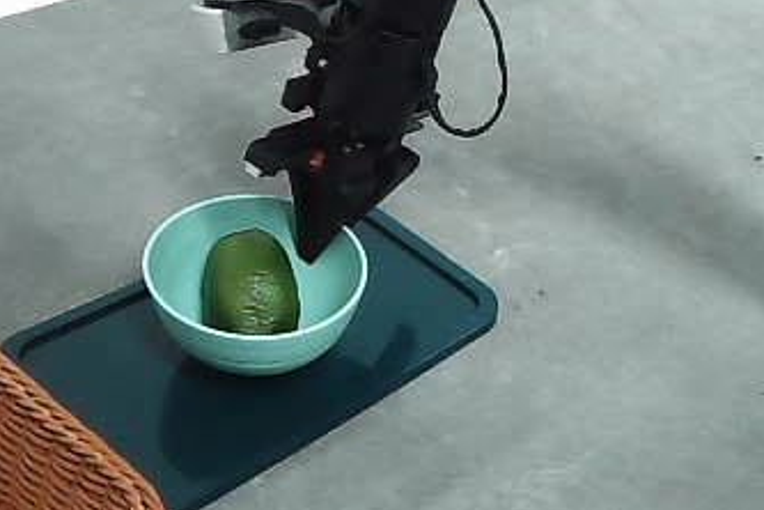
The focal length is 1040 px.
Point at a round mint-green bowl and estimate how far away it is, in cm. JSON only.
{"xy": [333, 283], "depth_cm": 60.9}
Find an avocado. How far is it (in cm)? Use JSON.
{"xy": [251, 295], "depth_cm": 57.5}
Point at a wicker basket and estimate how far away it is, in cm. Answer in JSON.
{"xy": [12, 490], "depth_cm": 49.6}
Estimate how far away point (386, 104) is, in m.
0.534
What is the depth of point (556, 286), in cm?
67.8
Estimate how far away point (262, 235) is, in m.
0.606
